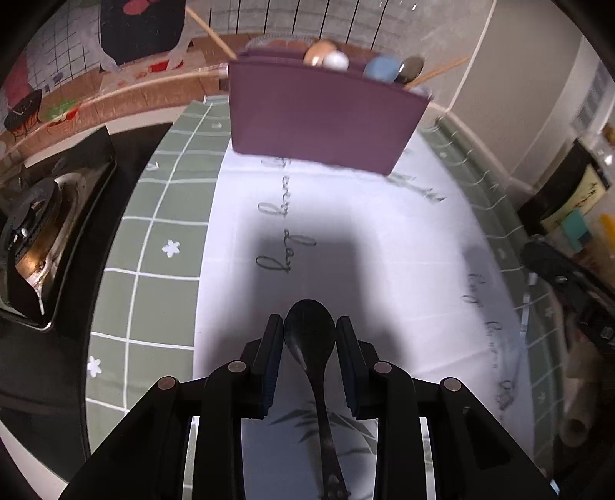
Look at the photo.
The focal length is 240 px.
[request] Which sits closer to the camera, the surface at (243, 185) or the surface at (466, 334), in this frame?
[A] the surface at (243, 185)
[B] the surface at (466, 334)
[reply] [B] the surface at (466, 334)
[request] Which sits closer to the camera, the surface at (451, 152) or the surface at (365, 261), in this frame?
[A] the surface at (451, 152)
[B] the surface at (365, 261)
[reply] [B] the surface at (365, 261)
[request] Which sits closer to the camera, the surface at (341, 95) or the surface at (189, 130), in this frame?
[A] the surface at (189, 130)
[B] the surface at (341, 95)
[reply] [B] the surface at (341, 95)
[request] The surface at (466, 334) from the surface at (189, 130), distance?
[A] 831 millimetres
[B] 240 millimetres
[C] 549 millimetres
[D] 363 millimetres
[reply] [D] 363 millimetres
